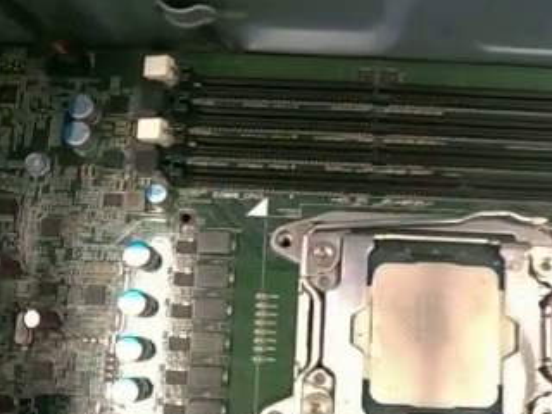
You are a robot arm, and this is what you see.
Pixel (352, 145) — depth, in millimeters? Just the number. 223
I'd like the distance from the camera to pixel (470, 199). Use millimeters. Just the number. 219
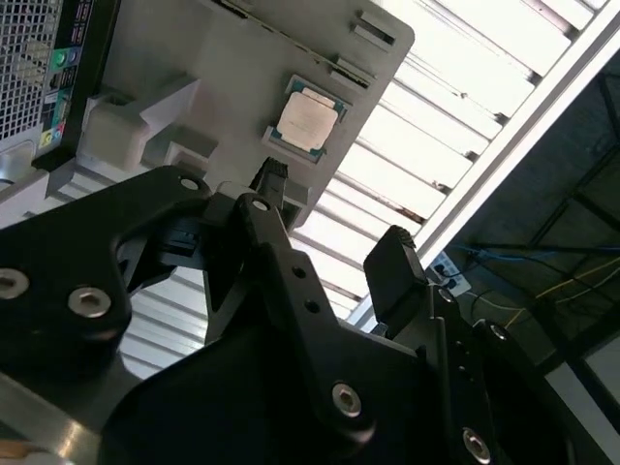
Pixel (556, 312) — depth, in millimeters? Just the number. 1452
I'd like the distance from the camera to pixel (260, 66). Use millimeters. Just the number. 317
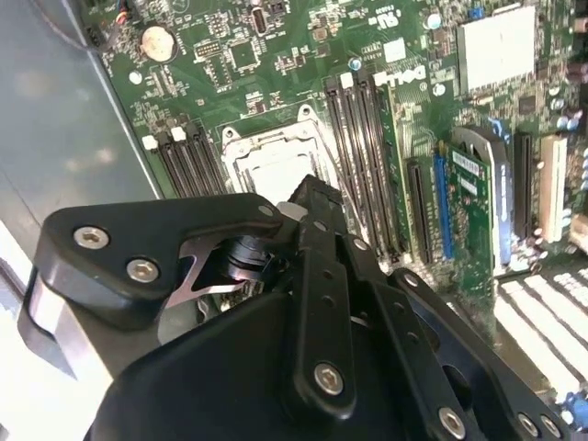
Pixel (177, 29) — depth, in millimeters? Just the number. 230
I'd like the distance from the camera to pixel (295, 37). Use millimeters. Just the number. 235
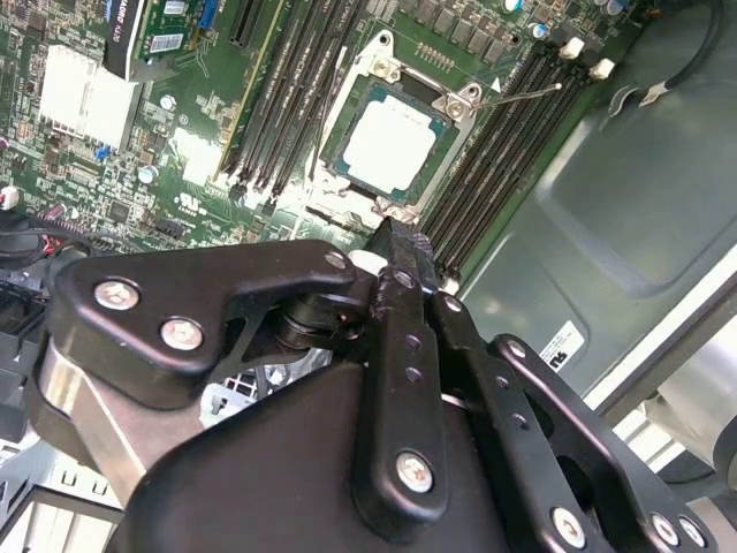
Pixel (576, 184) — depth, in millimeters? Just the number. 249
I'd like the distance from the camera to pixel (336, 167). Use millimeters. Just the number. 271
